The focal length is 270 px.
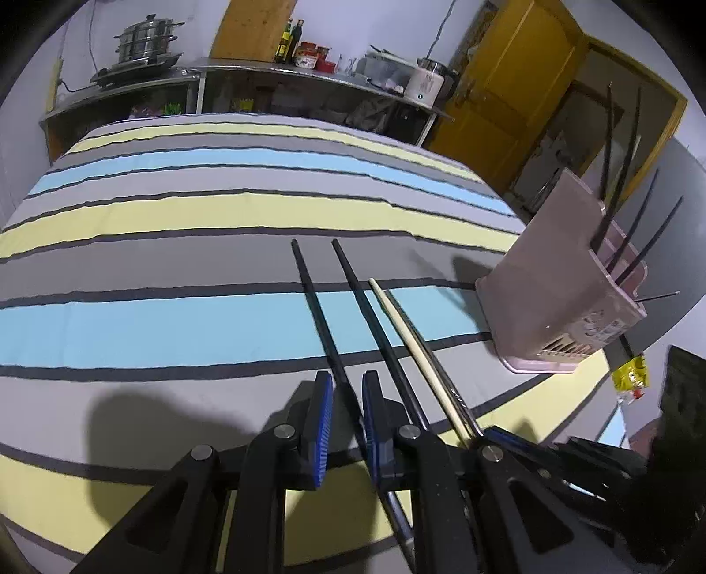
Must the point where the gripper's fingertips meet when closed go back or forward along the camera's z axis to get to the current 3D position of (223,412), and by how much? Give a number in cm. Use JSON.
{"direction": "back", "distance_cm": 1.9}

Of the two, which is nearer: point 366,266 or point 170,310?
point 170,310

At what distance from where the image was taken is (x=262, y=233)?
0.603ft

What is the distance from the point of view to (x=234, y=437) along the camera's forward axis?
0.352ft

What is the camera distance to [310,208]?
21.7 cm

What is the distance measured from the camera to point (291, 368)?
137 millimetres

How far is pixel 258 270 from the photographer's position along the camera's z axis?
165 mm

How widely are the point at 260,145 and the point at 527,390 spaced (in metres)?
0.372

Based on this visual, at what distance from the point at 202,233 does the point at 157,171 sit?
0.385ft

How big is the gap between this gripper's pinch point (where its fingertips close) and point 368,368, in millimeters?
23

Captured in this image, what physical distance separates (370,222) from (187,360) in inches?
7.18

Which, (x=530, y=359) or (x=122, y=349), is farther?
(x=530, y=359)

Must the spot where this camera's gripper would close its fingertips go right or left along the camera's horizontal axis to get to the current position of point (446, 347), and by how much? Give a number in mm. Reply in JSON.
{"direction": "right", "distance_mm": 67}

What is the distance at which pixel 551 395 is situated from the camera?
18.7 cm

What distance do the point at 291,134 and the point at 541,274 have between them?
1.112 feet

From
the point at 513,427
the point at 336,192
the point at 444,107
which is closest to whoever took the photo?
the point at 513,427

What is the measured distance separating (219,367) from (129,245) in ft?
0.381

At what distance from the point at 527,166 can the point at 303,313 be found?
3747 millimetres

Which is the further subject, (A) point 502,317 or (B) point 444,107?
(B) point 444,107

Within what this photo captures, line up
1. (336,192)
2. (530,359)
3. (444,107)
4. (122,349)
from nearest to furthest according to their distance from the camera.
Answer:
(122,349), (530,359), (336,192), (444,107)

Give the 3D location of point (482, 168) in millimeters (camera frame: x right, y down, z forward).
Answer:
(875, -919, 1456)

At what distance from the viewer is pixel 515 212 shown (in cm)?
275.9

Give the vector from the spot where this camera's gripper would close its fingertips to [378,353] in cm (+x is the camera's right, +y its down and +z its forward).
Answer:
(1.7, -0.8, 2.7)

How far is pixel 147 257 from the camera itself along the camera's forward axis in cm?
14.1

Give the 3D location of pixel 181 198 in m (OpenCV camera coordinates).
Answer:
(-0.139, -0.091, 0.179)

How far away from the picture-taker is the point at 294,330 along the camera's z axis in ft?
0.491

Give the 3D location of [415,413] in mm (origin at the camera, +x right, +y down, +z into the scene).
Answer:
(37, 59, 141)
